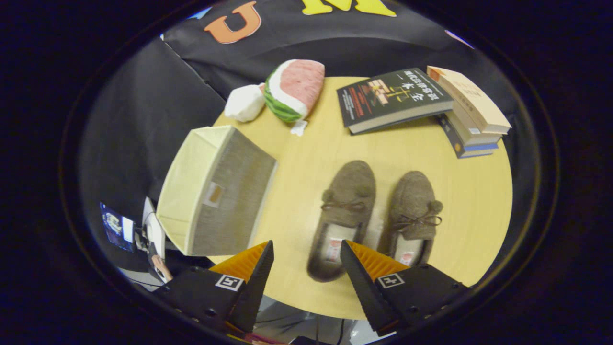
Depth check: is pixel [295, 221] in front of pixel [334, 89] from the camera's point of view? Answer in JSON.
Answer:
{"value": true}
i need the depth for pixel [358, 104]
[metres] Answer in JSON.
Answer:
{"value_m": 0.315}
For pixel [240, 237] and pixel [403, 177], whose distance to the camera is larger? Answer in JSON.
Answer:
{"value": "pixel [240, 237]"}
